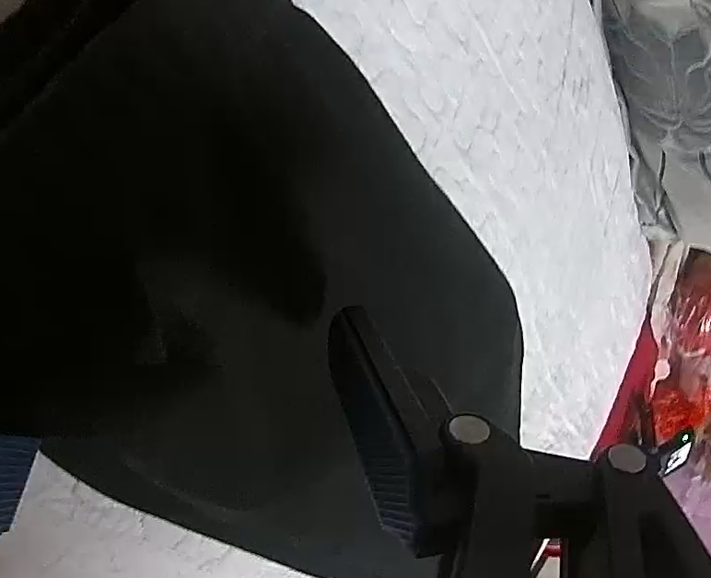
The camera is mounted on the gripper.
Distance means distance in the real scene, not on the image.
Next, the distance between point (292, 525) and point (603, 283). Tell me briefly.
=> Straight line: 41.0 cm.
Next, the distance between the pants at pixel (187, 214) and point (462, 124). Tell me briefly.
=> Straight line: 16.7 cm.
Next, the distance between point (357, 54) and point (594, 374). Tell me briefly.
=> Straight line: 48.4 cm.
